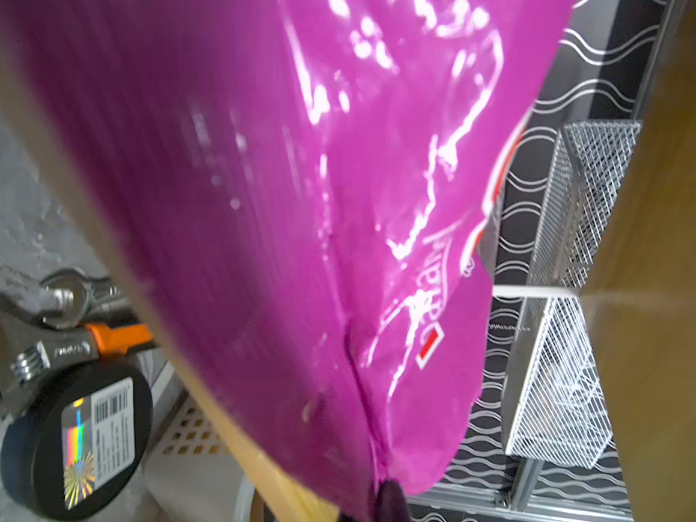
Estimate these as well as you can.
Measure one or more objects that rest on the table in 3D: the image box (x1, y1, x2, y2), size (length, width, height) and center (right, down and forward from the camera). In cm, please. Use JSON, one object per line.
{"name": "black tape roll", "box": [0, 359, 152, 522], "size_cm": [7.7, 7.2, 2.1], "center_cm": [-15.5, 9.6, 24.4]}

